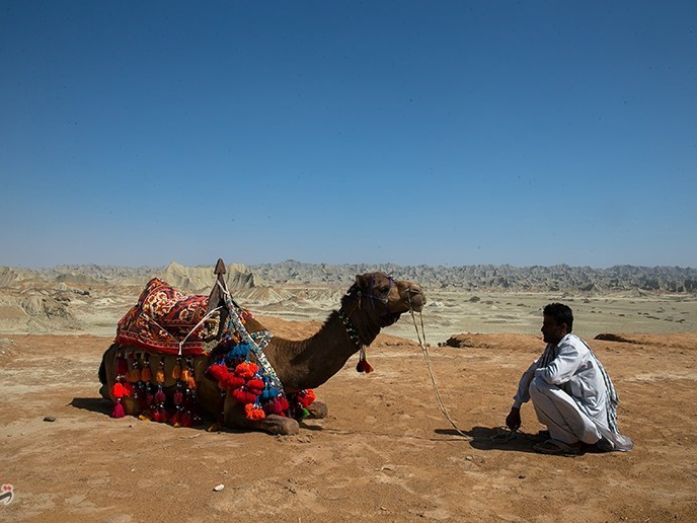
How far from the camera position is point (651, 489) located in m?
4.45

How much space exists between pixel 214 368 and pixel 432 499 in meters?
3.25

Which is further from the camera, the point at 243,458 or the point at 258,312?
the point at 258,312

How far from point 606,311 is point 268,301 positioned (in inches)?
1197

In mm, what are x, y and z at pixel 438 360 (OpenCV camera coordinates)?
(2319, 2559, 12951)

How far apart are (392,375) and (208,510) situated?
23.4 ft

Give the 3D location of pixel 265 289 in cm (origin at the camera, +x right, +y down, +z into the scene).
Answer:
(-822, 282, 5068)

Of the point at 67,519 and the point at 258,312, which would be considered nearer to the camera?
the point at 67,519

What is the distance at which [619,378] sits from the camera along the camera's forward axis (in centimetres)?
1030

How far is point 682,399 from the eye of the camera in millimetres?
8373

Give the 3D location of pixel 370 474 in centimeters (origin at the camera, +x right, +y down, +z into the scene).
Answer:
(21, 206, 483)

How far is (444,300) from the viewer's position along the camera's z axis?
186 feet

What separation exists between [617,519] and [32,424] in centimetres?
684

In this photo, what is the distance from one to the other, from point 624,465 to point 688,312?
45.8 meters

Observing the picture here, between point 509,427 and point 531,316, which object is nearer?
point 509,427

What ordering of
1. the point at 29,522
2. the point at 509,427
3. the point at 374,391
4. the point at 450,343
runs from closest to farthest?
the point at 29,522
the point at 509,427
the point at 374,391
the point at 450,343

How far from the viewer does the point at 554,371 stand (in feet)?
17.7

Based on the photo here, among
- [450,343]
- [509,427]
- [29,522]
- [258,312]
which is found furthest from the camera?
[258,312]

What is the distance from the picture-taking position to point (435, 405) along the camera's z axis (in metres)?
8.13

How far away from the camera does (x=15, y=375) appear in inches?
415

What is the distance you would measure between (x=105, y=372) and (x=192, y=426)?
6.27 feet

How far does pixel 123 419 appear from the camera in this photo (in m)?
7.01

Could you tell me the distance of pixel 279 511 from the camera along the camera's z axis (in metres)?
3.98
